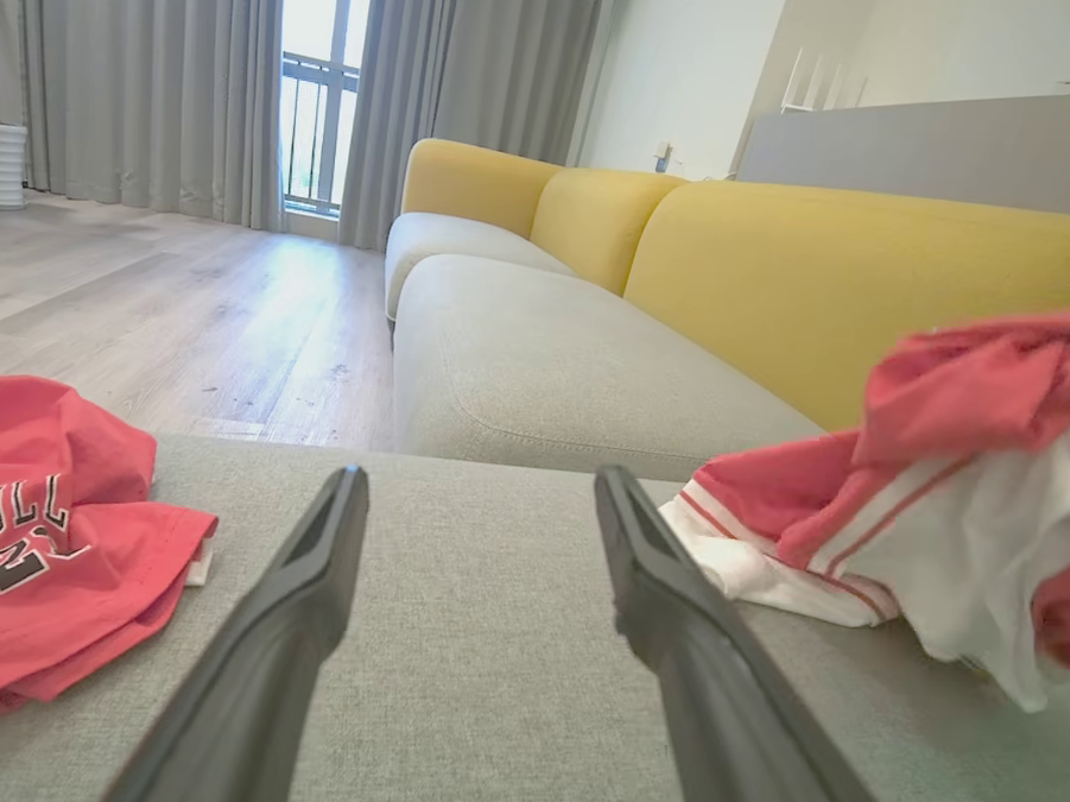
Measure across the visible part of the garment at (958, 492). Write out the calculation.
Physical size ≈ 13.9 cm
Edges: (880, 365), (1066, 666)
Size in the image = √((1066 − 880)² + (666 − 365)²) = 354 px
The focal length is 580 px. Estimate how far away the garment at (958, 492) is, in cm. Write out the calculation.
Distance = focal length × physical size ÷ size in the image = 580 × 13.9 ÷ 354 = 22.8 cm
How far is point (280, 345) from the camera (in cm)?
166.8
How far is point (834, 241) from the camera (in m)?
0.910
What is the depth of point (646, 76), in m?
2.437
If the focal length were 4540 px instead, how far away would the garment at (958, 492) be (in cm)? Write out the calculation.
Distance = focal length × physical size ÷ size in the image = 4540 × 13.9 ÷ 354 = 178.3 cm
